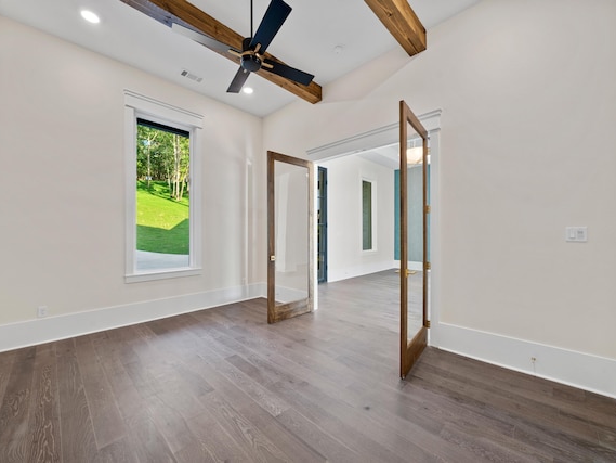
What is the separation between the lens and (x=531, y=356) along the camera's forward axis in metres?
2.30

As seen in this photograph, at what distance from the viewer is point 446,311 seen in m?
2.76

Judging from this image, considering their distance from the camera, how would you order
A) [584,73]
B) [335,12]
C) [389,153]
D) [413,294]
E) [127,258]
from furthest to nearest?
[389,153] → [413,294] → [127,258] → [335,12] → [584,73]

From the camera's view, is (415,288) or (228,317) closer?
(228,317)

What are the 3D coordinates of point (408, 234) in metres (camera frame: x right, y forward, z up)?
(0.90, 2.47, -0.03)

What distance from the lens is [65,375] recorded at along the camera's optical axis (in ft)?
7.23

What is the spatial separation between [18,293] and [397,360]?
3826mm

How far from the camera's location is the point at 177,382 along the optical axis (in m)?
2.14

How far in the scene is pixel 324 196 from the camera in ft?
20.0

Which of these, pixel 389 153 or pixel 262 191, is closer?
pixel 262 191

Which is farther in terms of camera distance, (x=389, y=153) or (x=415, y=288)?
(x=389, y=153)

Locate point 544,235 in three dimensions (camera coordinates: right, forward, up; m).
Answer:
(1.93, 2.27, -0.04)

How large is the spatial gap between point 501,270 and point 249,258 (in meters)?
3.63

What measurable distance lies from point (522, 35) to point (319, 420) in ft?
11.2

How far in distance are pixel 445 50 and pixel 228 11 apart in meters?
2.17

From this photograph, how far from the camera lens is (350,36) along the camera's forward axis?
2.99m

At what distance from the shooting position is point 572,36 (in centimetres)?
214

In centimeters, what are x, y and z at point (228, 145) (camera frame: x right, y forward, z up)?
(-133, 452, 143)

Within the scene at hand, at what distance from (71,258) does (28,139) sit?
4.31ft

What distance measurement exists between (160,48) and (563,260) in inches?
177

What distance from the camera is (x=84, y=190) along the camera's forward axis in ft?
10.2

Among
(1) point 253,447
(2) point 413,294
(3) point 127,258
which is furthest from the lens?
(2) point 413,294

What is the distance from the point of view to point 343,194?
22.3 ft
